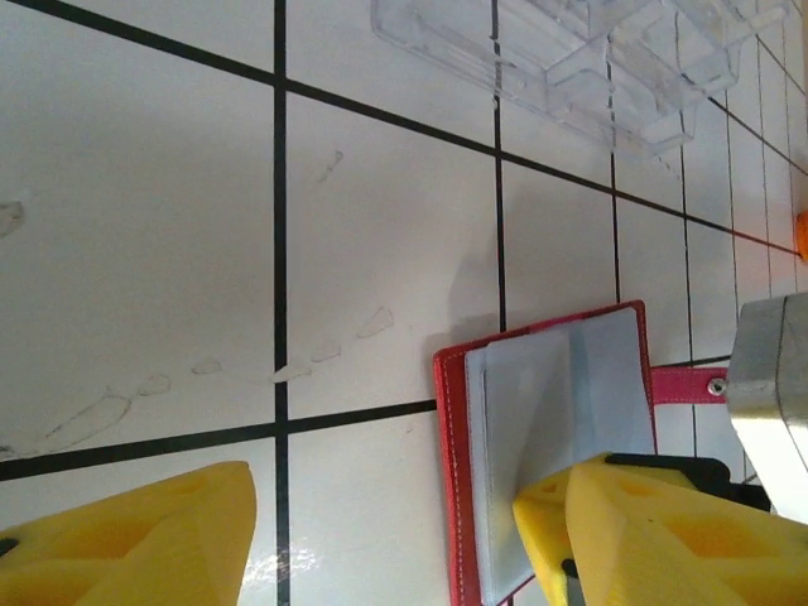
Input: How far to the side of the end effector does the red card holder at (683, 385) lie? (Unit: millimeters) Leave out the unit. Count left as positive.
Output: -152
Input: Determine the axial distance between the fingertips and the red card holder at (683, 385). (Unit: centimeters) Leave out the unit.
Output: 15.6
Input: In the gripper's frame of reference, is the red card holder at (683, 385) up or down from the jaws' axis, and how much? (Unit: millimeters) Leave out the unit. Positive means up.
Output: -87
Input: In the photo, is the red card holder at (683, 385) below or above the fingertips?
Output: above
